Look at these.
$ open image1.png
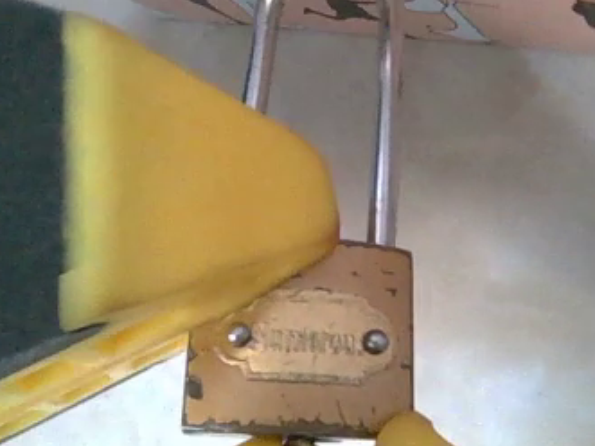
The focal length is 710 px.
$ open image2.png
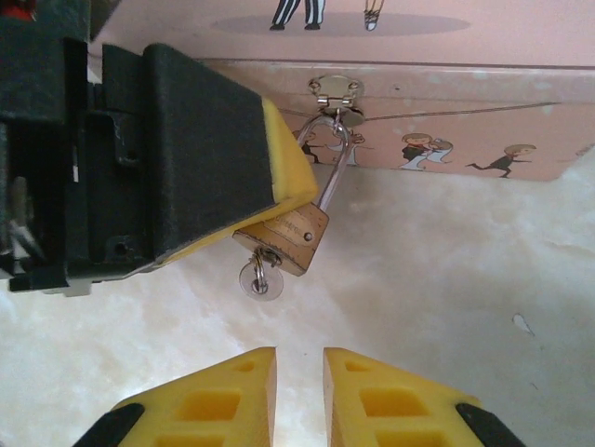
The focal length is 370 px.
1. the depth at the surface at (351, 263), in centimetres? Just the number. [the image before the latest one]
9.9
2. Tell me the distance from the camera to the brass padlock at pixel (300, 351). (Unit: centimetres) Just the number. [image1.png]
9.4
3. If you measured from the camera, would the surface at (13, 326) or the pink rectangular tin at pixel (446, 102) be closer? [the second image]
pink rectangular tin at pixel (446, 102)
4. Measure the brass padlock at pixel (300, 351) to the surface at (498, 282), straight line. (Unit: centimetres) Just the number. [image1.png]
7.0
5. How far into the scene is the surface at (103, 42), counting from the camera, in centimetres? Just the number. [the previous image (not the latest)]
7.7
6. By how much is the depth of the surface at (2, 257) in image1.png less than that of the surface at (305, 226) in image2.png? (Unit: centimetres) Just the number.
6.5
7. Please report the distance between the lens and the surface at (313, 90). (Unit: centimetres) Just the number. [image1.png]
18.8
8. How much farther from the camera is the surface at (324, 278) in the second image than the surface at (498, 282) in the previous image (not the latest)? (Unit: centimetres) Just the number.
5.1
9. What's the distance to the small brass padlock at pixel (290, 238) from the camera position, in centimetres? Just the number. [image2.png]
12.9
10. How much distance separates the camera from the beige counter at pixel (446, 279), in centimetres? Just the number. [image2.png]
19.0
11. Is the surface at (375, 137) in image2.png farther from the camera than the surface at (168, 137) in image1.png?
yes
